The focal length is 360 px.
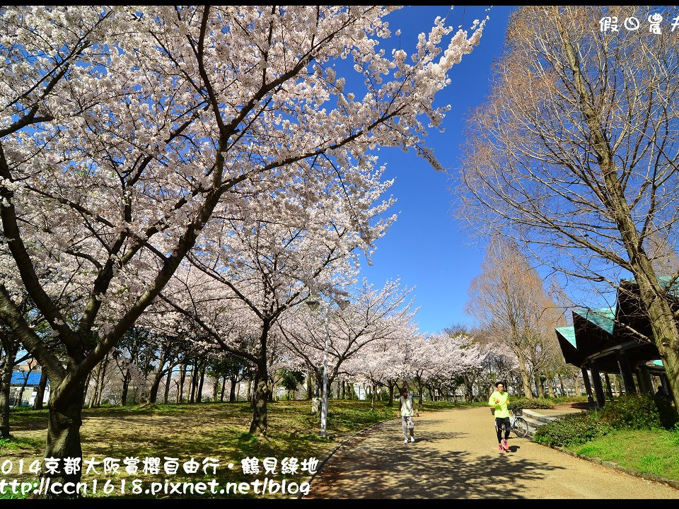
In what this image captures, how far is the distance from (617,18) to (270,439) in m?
13.3

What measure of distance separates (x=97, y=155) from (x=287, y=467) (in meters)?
6.76

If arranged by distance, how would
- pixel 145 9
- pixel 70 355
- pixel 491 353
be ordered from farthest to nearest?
pixel 491 353 → pixel 70 355 → pixel 145 9

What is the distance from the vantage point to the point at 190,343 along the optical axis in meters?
25.5

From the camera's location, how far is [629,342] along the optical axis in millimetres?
13291

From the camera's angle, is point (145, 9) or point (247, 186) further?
point (247, 186)

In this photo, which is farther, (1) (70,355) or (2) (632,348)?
(2) (632,348)

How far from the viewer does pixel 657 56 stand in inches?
288

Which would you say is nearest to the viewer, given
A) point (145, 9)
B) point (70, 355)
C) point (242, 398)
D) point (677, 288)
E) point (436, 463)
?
point (145, 9)

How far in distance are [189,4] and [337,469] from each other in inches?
351

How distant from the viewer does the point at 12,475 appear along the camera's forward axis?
6198 mm

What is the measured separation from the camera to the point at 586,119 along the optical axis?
344 inches

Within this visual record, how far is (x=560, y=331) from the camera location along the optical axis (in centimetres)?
1778

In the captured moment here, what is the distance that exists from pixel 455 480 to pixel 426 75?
7136 mm

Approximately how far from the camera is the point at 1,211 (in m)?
4.65

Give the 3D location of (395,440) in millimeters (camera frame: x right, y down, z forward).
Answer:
(1961, 6509, 12711)

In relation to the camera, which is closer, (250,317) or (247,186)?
(247,186)

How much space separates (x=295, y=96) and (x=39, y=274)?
37.8ft

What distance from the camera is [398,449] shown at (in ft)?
35.6

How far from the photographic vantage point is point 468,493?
6.10 meters

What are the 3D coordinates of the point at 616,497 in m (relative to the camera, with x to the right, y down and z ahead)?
(4.42, 3.88, 5.82)

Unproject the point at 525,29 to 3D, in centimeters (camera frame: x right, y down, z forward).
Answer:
(485, -587, 949)

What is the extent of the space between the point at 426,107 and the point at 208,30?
3.27 meters
